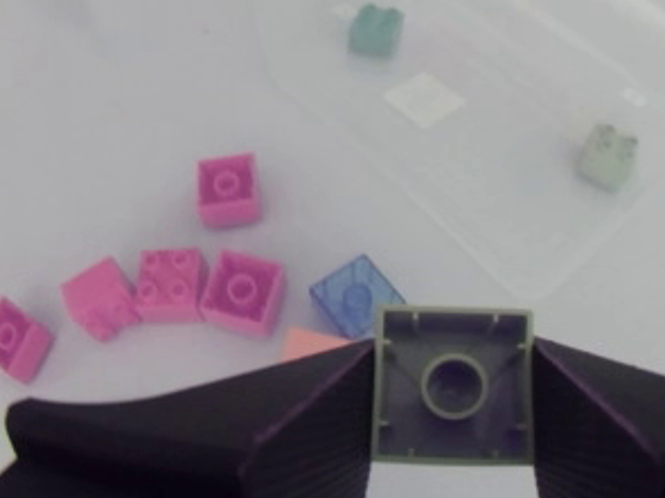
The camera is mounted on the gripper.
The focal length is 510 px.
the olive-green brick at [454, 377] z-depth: 9.8 cm
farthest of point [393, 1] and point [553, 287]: Point [553, 287]
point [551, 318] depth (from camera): 23.8 cm
